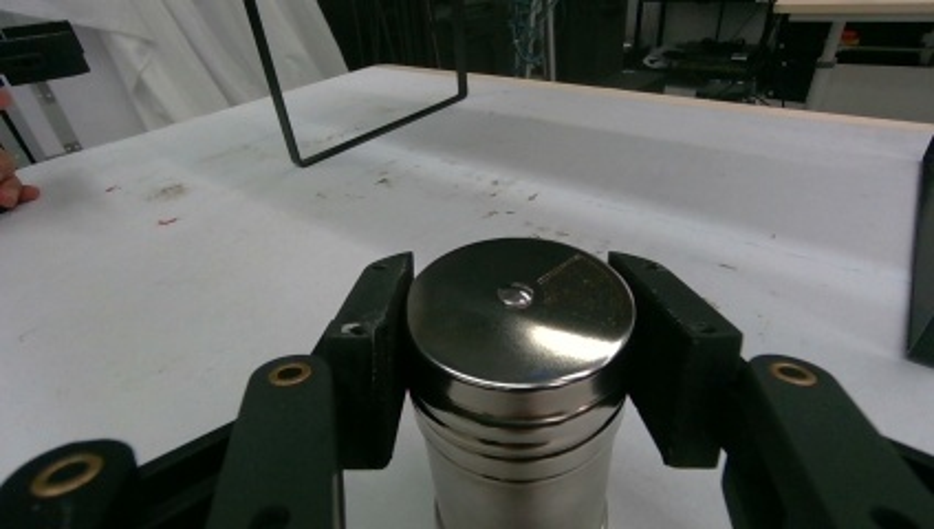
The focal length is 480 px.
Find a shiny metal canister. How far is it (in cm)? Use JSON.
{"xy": [523, 309], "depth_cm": 7.9}
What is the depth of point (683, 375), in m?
0.071
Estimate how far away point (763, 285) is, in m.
0.202
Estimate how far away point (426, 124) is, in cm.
41.6
